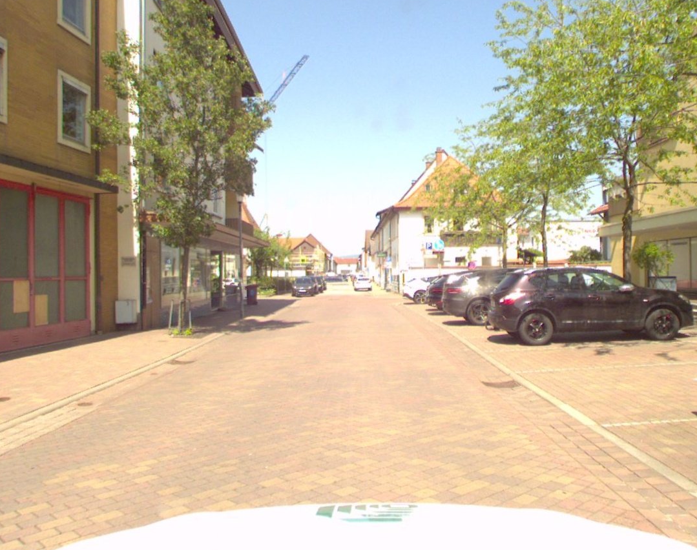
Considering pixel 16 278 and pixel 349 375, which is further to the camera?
pixel 16 278

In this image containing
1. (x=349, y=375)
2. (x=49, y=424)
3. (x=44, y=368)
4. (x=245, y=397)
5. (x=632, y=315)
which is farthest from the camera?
(x=632, y=315)

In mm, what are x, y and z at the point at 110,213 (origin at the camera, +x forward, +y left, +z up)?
(17131, 6451, 1656)

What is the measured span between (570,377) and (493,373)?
49.6 inches

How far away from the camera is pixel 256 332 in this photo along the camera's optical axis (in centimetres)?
1758

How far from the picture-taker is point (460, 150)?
1315 inches

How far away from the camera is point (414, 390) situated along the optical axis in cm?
831

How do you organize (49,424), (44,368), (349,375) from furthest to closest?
(44,368)
(349,375)
(49,424)

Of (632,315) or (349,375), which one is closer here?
(349,375)

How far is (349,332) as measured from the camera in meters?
16.1

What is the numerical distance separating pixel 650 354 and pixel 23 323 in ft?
40.5

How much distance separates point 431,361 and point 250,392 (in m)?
4.18

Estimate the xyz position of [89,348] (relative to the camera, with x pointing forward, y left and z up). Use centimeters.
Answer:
(1359, 555, -155)

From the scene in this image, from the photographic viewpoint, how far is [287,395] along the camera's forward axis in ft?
25.8

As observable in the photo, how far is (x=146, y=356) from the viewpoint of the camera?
495 inches

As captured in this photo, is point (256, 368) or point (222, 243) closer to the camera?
point (256, 368)

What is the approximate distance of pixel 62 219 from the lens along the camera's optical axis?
14765 mm

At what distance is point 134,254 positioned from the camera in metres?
17.6

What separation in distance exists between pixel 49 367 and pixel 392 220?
157ft

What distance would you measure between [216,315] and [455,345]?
12.9 meters

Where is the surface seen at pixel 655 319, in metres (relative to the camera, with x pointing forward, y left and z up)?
(13.00, -6.44, -0.91)

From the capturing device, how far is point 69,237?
590 inches

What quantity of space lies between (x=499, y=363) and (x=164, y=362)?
618cm
